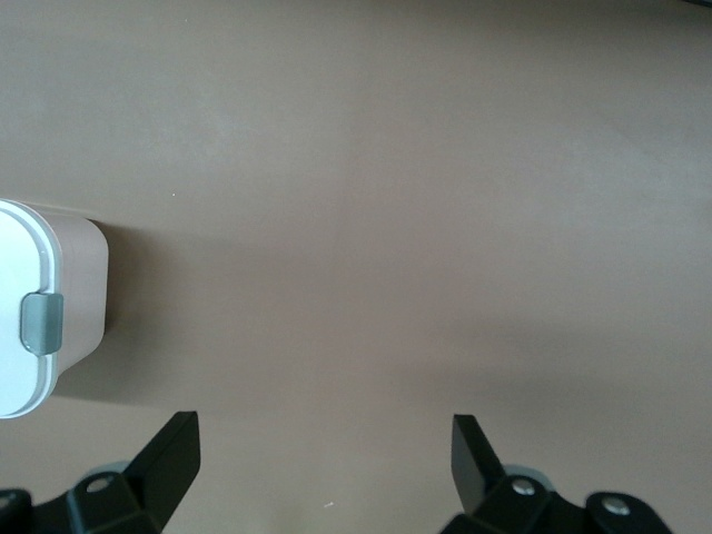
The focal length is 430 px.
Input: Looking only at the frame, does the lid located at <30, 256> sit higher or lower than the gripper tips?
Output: In the frame, the lid located at <30, 256> appears higher than the gripper tips.
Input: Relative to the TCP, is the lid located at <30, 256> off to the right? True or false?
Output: false
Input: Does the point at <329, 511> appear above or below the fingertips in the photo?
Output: In the photo, the point at <329, 511> is below the fingertips.
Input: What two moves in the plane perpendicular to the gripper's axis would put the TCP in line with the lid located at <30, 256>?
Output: It's 31.9 cm left and 4.1 cm up in the gripper's frame.
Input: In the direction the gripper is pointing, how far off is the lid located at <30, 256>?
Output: 27.7 cm in the pointing direction.
